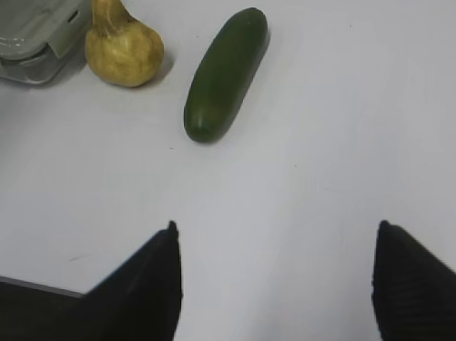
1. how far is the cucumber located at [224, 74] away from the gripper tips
32.0 centimetres
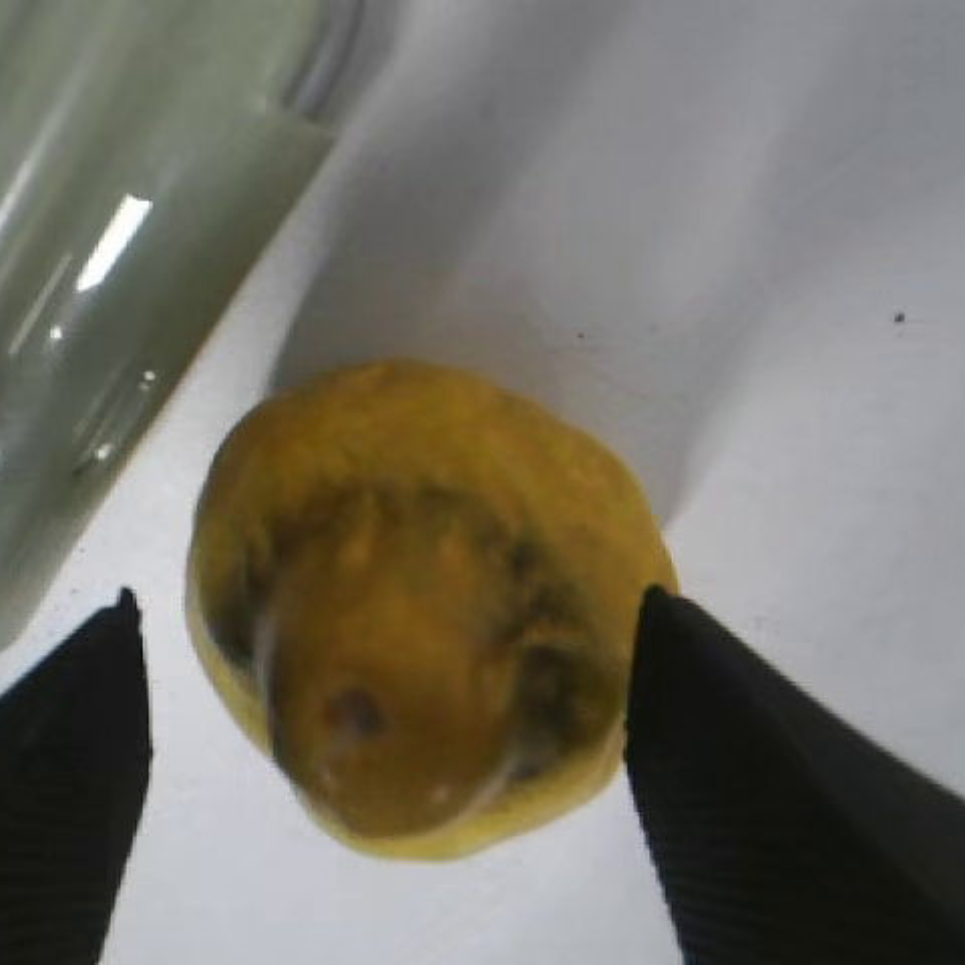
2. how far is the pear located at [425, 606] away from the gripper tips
1.3 centimetres
